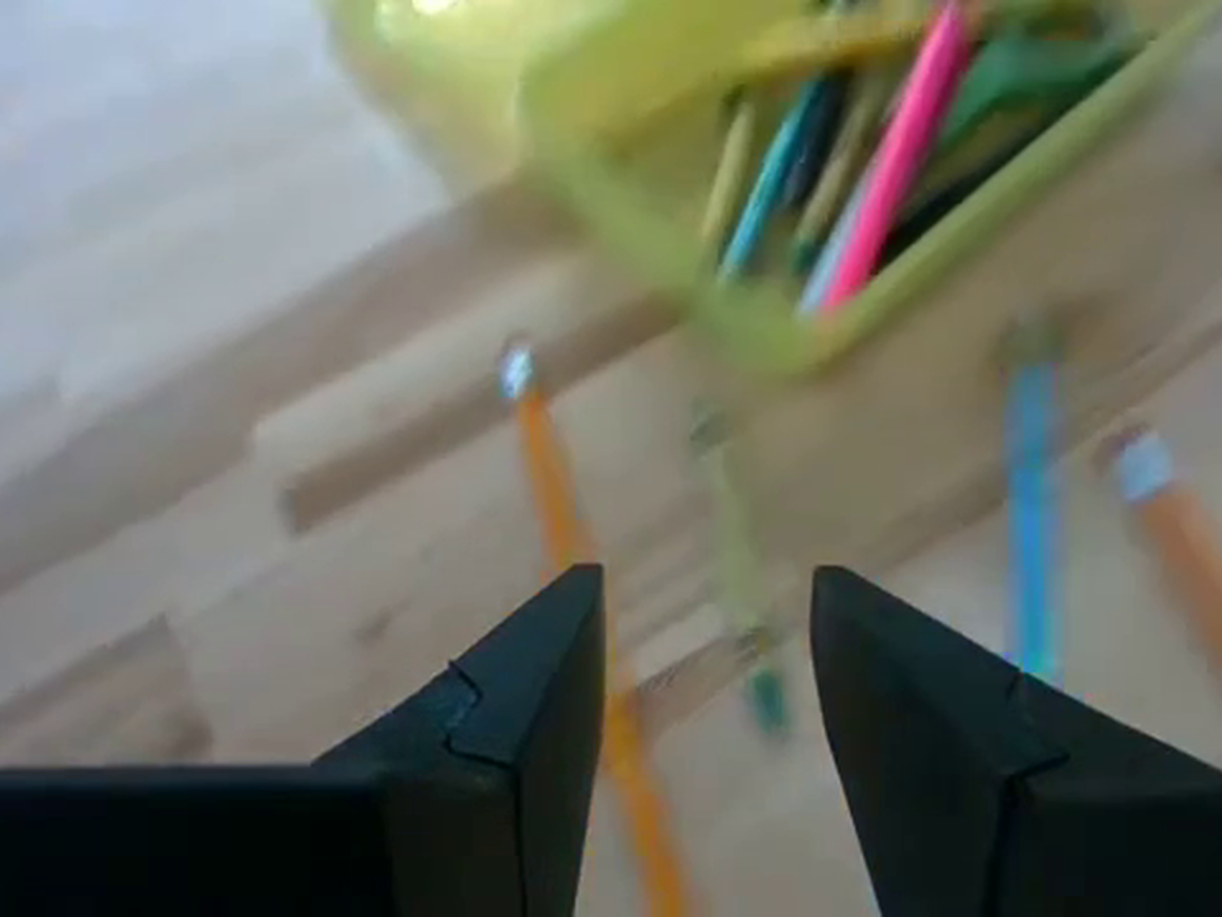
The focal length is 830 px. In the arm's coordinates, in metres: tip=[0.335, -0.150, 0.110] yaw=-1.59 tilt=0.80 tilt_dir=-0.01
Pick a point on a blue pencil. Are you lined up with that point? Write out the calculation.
Blue pencil: pixel (1034, 510)
Going straight down, the gripper lands at: (689, 726)
Error right in the image ~ 0.093 m
Error up in the image ~ 0.054 m
Image right, in the arm's axes = (cos(yaw), sin(yaw)) = (cos(-1.59), sin(-1.59)) = (-0.019, -1.000)
Image up, in the arm's axes = (-sin(yaw), cos(yaw)) = (1.000, -0.019)
Move = error right * image right + error up * image up = 0.093 * (-0.019, -1.000) + 0.054 * (1.000, -0.019) = (0.052, -0.094) m
Goal = tip + move = (0.335, -0.150) + (0.052, -0.094) = (0.387, -0.244) m
Length of the move = sqrt(0.052**2 + (-0.094)**2) = 0.107 m
Lined up (within 0.02 m)? 0.107 >= 0.02, so no
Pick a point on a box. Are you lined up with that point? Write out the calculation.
Box: pixel (584, 105)
Going straight down, the gripper lands at: (689, 726)
Error right in the image ~ -0.032 m
Error up in the image ~ 0.209 m
Image right, in the arm's axes = (cos(yaw), sin(yaw)) = (cos(-1.59), sin(-1.59)) = (-0.019, -1.000)
Image up, in the arm's axes = (-sin(yaw), cos(yaw)) = (1.000, -0.019)
Move = error right * image right + error up * image up = -0.032 * (-0.019, -1.000) + 0.209 * (1.000, -0.019) = (0.210, 0.028) m
Goal = tip + move = (0.335, -0.150) + (0.210, 0.028) = (0.545, -0.122) m
Length of the move = sqrt(0.210**2 + 0.028**2) = 0.212 m
Lined up (within 0.02 m)? 0.212 >= 0.02, so no
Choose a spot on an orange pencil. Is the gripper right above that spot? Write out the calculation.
Orange pencil: pixel (566, 523)
Going straight down, the gripper lands at: (689, 726)
Error right in the image ~ -0.032 m
Error up in the image ~ 0.053 m
Image right, in the arm's axes = (cos(yaw), sin(yaw)) = (cos(-1.59), sin(-1.59)) = (-0.019, -1.000)
Image up, in the arm's axes = (-sin(yaw), cos(yaw)) = (1.000, -0.019)
Move = error right * image right + error up * image up = -0.032 * (-0.019, -1.000) + 0.053 * (1.000, -0.019) = (0.054, 0.031) m
Goal = tip + move = (0.335, -0.150) + (0.054, 0.031) = (0.389, -0.119) m
Length of the move = sqrt(0.054**2 + 0.031**2) = 0.062 m
Lined up (within 0.02 m)? 0.062 >= 0.02, so no
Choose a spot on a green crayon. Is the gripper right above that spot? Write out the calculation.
Green crayon: pixel (734, 576)
Going straight down, the gripper lands at: (689, 726)
Error right in the image ~ 0.012 m
Error up in the image ~ 0.037 m
Image right, in the arm's axes = (cos(yaw), sin(yaw)) = (cos(-1.59), sin(-1.59)) = (-0.019, -1.000)
Image up, in the arm's axes = (-sin(yaw), cos(yaw)) = (1.000, -0.019)
Move = error right * image right + error up * image up = 0.012 * (-0.019, -1.000) + 0.037 * (1.000, -0.019) = (0.037, -0.013) m
Goal = tip + move = (0.335, -0.150) + (0.037, -0.013) = (0.372, -0.163) m
Length of the move = sqrt(0.037**2 + (-0.013)**2) = 0.039 m
Lined up (within 0.02 m)? 0.039 >= 0.02, so no
